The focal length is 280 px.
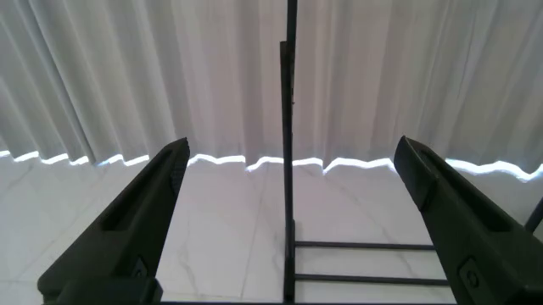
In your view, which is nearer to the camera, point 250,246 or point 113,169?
point 250,246

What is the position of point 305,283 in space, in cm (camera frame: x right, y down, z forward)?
(11.7, 42.8, 90.0)

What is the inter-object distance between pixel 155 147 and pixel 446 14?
1.48 metres

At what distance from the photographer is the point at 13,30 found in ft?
4.09

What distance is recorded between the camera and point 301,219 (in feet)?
3.79

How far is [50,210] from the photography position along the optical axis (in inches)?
48.31

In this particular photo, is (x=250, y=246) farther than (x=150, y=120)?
No

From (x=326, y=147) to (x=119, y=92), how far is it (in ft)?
3.52

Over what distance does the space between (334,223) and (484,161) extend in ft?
3.03

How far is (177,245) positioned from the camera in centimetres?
105.1

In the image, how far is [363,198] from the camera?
49.35 inches

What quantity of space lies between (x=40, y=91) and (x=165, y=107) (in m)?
0.64

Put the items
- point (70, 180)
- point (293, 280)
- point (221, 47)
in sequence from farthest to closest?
point (70, 180) → point (221, 47) → point (293, 280)

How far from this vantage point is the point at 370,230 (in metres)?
1.09

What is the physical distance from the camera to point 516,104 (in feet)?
4.09

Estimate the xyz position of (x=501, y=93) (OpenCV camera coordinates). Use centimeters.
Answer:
(105.2, -27.1, 122.9)

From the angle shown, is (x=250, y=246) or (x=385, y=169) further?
(x=385, y=169)

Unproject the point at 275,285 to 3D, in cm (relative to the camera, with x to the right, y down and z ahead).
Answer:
(1.9, 43.6, 90.0)

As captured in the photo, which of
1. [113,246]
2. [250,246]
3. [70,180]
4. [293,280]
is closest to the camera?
[113,246]

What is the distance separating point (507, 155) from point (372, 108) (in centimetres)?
76.8

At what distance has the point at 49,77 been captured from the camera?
132.1 cm

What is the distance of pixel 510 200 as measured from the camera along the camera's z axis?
121.9 cm

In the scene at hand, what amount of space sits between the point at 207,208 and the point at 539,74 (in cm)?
155.2
